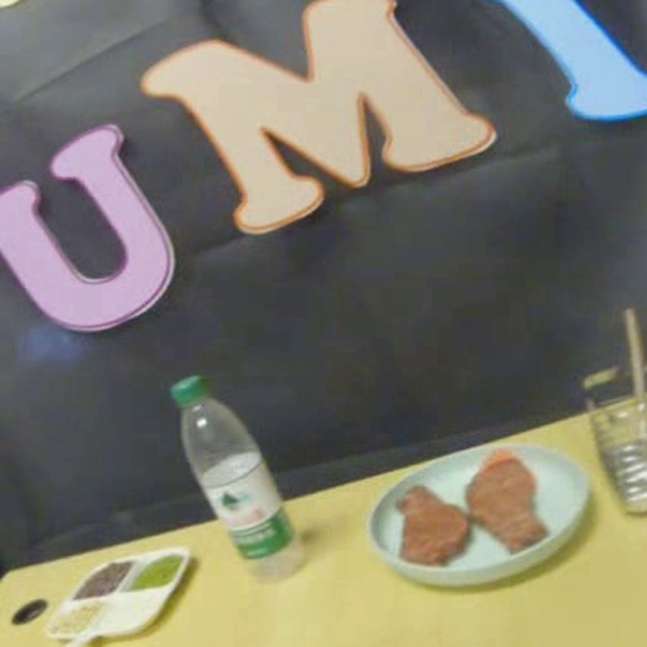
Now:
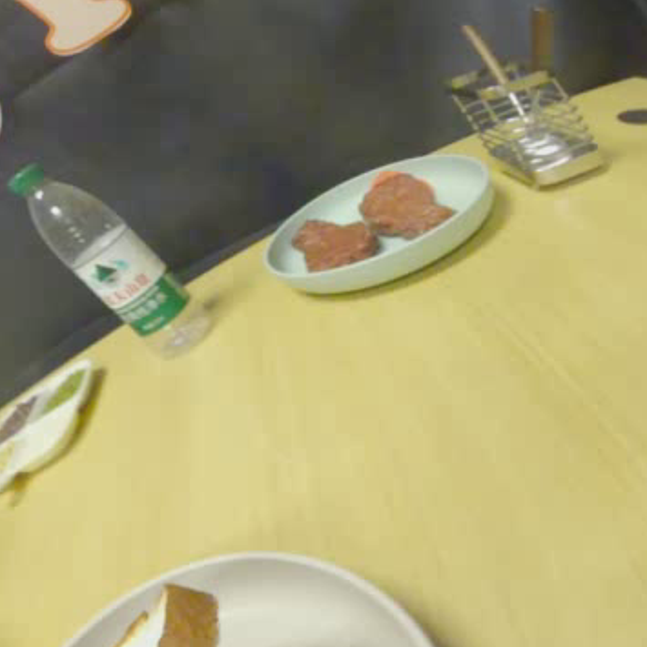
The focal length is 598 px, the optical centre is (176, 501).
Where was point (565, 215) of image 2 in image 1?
[634, 549]
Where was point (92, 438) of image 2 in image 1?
[171, 628]
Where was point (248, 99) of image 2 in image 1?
[404, 325]
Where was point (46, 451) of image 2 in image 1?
[130, 627]
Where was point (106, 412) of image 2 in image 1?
[189, 606]
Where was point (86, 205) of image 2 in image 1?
[229, 425]
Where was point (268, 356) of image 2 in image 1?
[342, 612]
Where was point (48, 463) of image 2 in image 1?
[127, 637]
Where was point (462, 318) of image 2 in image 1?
[505, 635]
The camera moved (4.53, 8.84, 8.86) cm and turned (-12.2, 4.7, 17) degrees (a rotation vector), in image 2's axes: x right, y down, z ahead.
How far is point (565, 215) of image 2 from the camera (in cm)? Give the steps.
In image 1: (634, 549)
Lens distortion: too large to triangulate
Depth ≈ 31.9 cm
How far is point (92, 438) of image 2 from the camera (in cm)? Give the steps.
In image 1: (171, 628)
Lens distortion: too large to triangulate
Depth ≈ 52.7 cm
